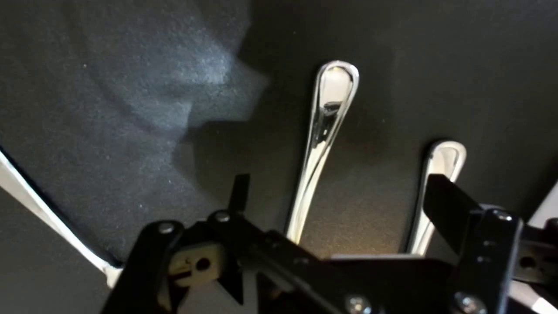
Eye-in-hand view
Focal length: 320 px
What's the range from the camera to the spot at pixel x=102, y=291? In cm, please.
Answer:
about 19.9 cm
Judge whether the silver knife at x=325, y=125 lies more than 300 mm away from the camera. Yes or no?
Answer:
no
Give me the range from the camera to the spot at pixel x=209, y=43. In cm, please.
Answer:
about 15.5 cm
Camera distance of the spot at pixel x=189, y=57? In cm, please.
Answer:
about 15.7 cm
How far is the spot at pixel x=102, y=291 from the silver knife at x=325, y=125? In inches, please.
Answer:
about 6.7 in
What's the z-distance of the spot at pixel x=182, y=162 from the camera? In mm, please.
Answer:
about 175 mm
